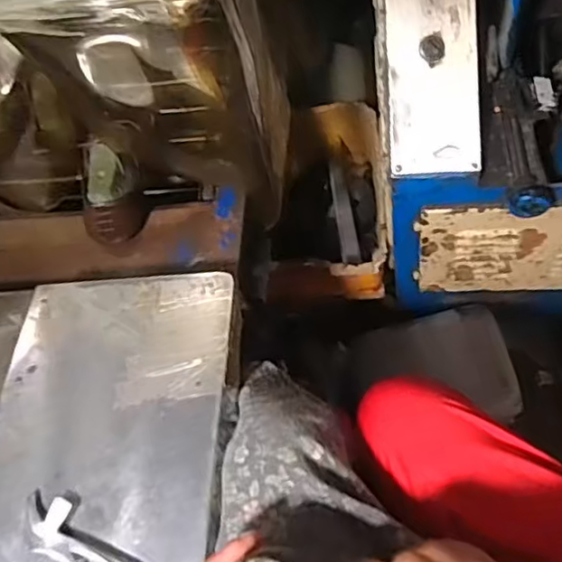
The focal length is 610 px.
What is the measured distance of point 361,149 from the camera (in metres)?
1.280

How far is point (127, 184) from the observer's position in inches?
30.70

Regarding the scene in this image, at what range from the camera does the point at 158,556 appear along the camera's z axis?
0.581 meters

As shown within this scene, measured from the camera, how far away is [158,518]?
1.950 ft

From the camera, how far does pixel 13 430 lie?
0.654m

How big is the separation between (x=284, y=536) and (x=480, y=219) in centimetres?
57.4

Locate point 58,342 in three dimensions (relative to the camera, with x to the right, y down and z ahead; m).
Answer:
(-0.226, 0.056, 0.690)

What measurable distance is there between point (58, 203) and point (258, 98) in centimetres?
36.1

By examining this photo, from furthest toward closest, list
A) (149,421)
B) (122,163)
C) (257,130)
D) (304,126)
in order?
(304,126), (122,163), (257,130), (149,421)

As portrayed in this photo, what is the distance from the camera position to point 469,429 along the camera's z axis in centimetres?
56.6

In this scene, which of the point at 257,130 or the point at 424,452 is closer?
the point at 424,452

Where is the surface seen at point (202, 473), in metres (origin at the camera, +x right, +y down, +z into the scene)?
(-0.065, 0.163, 0.597)

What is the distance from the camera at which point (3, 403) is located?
0.666m

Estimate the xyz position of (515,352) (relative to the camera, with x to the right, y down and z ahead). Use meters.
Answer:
(0.507, 0.149, 1.312)

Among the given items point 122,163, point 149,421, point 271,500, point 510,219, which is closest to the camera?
point 271,500

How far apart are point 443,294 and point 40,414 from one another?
795mm

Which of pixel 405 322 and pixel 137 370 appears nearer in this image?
pixel 137 370

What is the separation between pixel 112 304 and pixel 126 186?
0.527ft

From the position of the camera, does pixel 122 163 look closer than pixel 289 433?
No

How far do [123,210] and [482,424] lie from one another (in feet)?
1.585

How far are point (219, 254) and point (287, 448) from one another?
307mm

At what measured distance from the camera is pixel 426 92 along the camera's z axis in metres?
0.811

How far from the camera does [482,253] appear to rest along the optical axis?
101.6 centimetres
